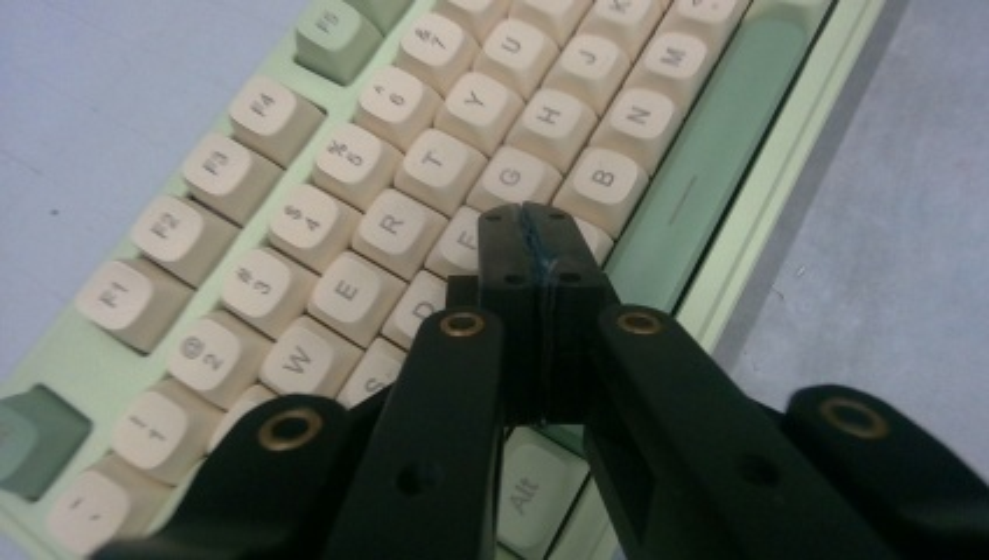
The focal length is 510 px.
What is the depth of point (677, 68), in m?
0.124
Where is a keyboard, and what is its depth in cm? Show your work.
Pixel: (351, 150)
Opposite edges: (53, 327), (852, 61)
Size in pixels = sqrt((852 - 53)^2 + (327 - 61)^2) = 842 px
Actual size: about 21.3 cm
Depth = focal length * actual size / size in pixels = 510 * 21.3 / 842 = 12.9 cm
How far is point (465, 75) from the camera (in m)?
0.129
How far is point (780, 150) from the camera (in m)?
0.123
